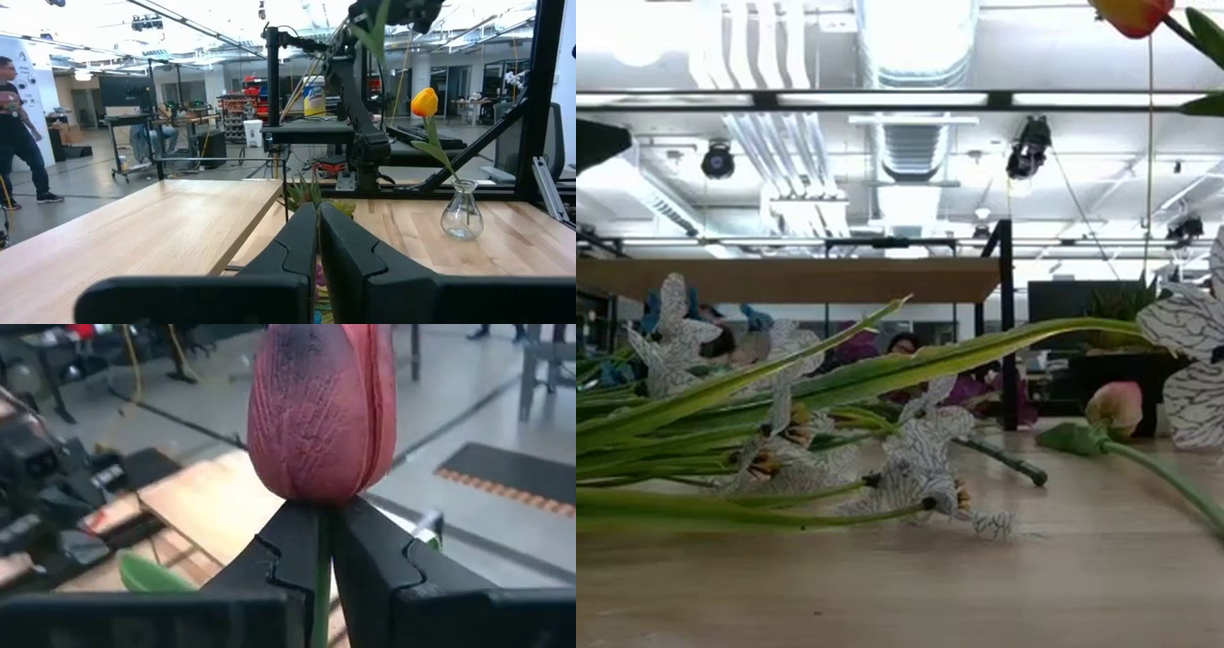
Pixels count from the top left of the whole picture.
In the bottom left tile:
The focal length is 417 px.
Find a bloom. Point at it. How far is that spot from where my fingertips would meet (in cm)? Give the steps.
Where the fingertips would meet: at (333, 507), depth ≈ 10.9 cm
Bloom: at (321, 402), depth ≈ 9.1 cm
Forward = object depth - fingertip depth = 9.1 - 10.9 = -1.8 cm
Right of the fingertips ≈ -0.4 cm
Down from the fingertips ≈ -2.6 cm
Total distance = √(forward² + right² + down²) = √((-1.8)² + (-0.4)² + (-2.6)²) = 3.2 cm
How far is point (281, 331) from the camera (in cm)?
9.4
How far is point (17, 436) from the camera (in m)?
0.56
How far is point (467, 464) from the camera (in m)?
2.50
